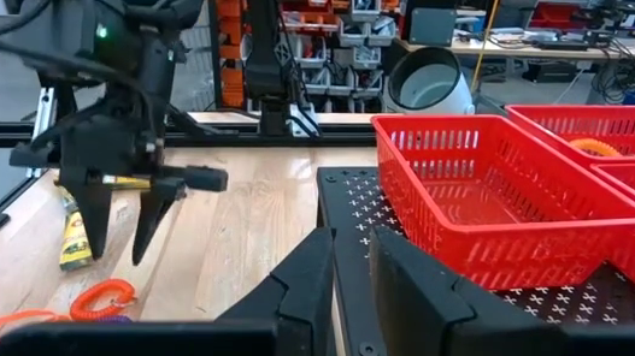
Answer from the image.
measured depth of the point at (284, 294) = 67 millimeters.
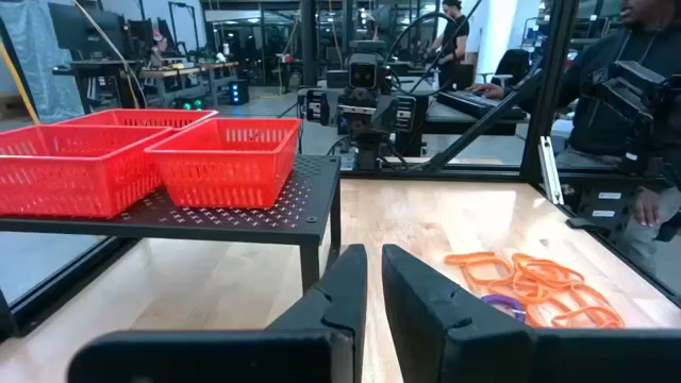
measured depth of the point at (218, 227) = 277 millimeters.
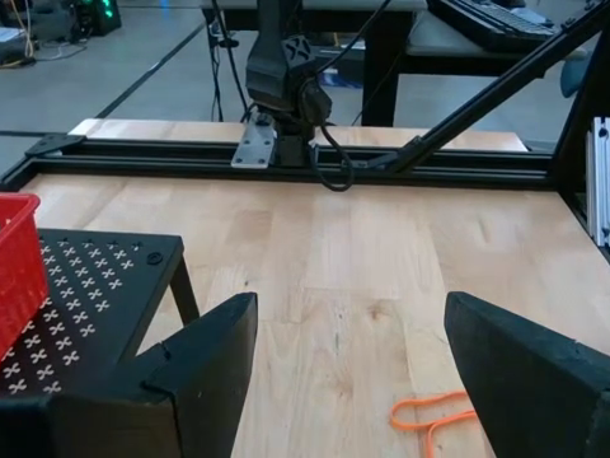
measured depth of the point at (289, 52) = 468 millimeters.
